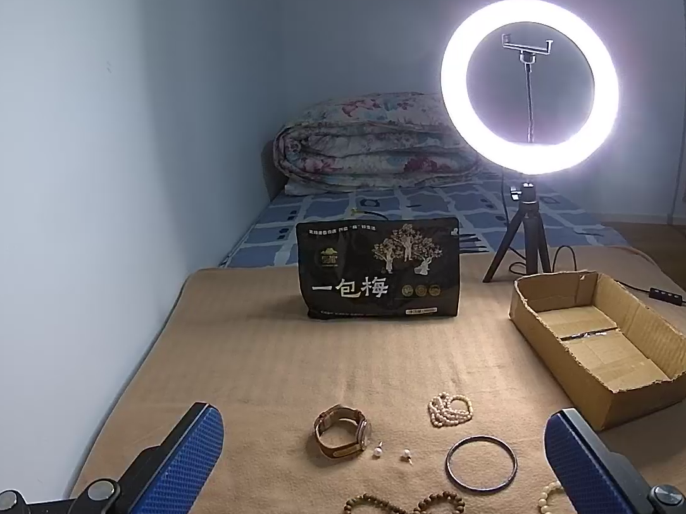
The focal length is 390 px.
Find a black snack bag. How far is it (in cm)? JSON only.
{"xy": [355, 266], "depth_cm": 56.6}
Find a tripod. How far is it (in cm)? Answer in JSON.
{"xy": [528, 214], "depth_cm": 55.7}
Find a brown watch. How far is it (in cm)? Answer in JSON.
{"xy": [338, 414], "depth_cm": 40.6}
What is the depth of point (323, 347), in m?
0.531
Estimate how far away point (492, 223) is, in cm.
97.9
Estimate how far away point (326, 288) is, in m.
0.574
